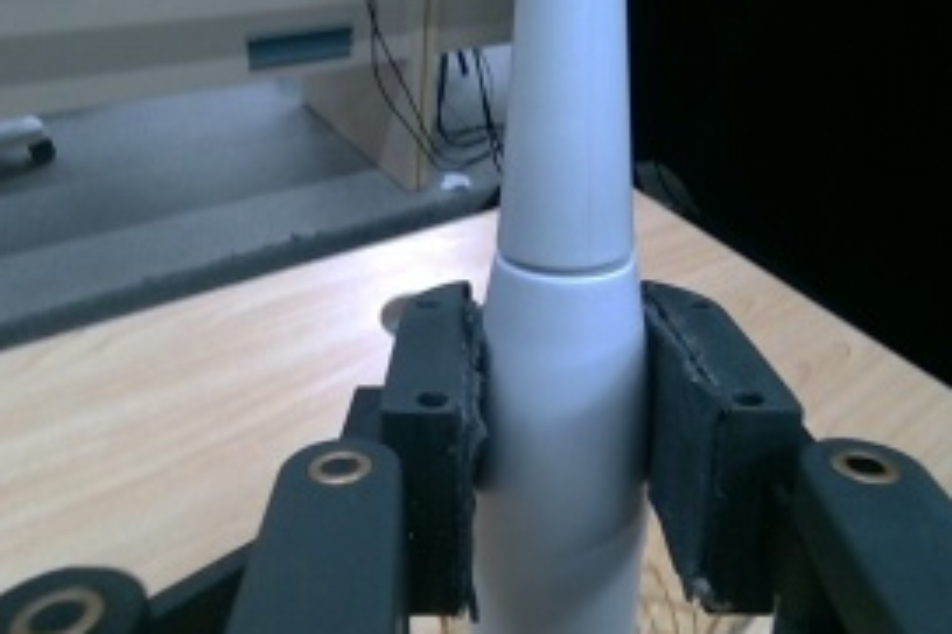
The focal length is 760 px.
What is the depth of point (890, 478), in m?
0.068
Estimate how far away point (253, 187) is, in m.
1.773
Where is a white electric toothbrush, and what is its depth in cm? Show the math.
Position in the image: (561, 523)
Edges: (489, 303), (639, 306)
Size in pixels = sqrt((639 - 489)**2 + (306 - 303)**2) = 150 px
Real size ~ 1.8 cm
Depth = focal length * real size / size in pixels = 760 * 1.8 / 150 = 9.1 cm
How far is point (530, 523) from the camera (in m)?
0.096
